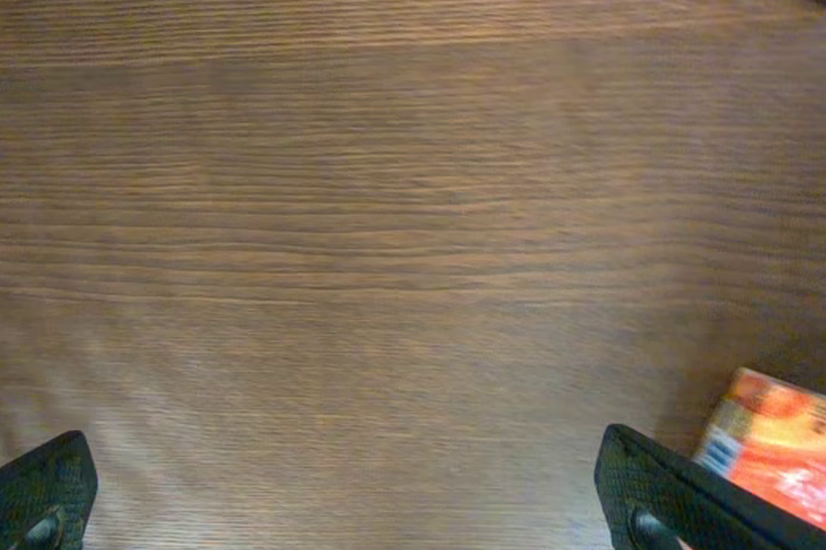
Q1. My fingers vs the orange pack: how far apart, left to right (metres)? No need to be exact. Use a full sentence.
A1. Measured left/right from the fingertips, the orange pack sits 0.16 metres right.

Q2. I'd like the distance from the camera to the orange pack. Measure in metres. No need to be exact. Use a full sentence.
A2. Along the camera's viewing axis, the orange pack is 0.19 metres out.

